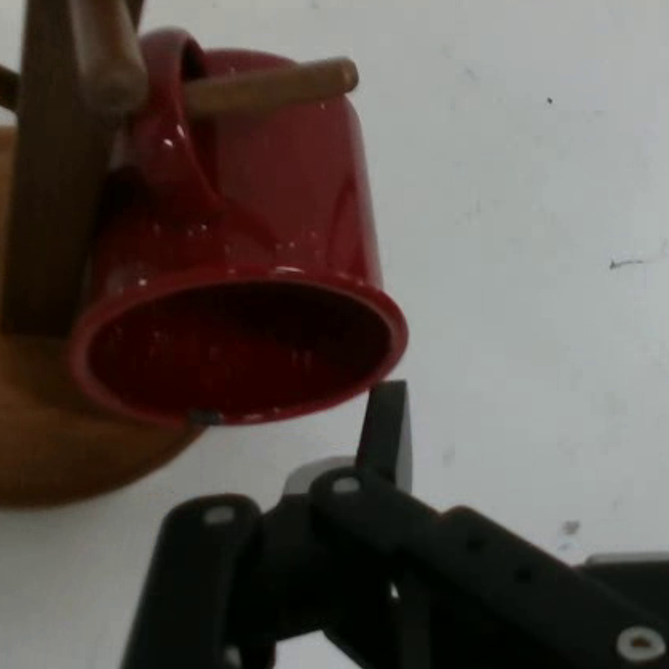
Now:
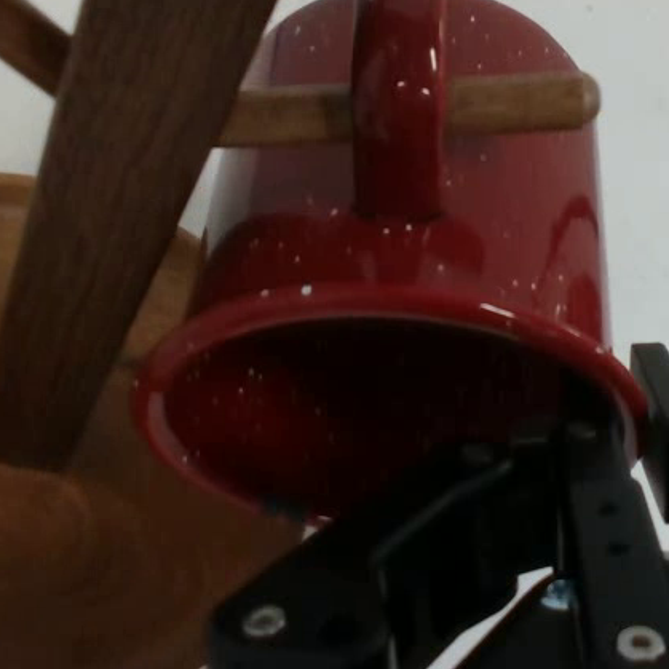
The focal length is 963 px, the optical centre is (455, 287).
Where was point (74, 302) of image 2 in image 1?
[50, 228]
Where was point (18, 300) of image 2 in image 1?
[15, 230]
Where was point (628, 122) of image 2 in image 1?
[501, 8]
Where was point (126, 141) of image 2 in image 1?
[62, 135]
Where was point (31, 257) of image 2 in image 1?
[18, 204]
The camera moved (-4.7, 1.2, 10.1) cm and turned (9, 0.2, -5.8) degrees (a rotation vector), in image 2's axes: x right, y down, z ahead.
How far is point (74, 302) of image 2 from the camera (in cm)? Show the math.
In image 1: (50, 228)
Lens distortion: small
Corrected for the turn = (50, 228) rotated by (-9, -0.2, 5.8) degrees = (47, 338)
Disparity in y = 338 - 302 = 36 px
Pixels from centre = 338 - 287 = 51 px
Depth = (focal length · move down - pixels from centre · move ahead) / disparity = (963 · 1.2 - 51 · 10.1) / 36 = (1155.6 - 515.1) / 36 = 640.5 / 36 = 17.8 cm
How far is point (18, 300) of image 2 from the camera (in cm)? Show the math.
In image 1: (15, 230)
Lens distortion: small
Corrected for the turn = (15, 230) rotated by (-9, -0.2, 5.8) degrees = (12, 337)
Disparity in y = 337 - 300 = 37 px
Pixels from centre = 337 - 287 = 50 px
Depth = (focal length · move down - pixels from centre · move ahead) / disparity = (963 · 1.2 - 50 · 10.1) / 37 = (1155.6 - 505) / 37 = 650.6 / 37 = 17.6 cm
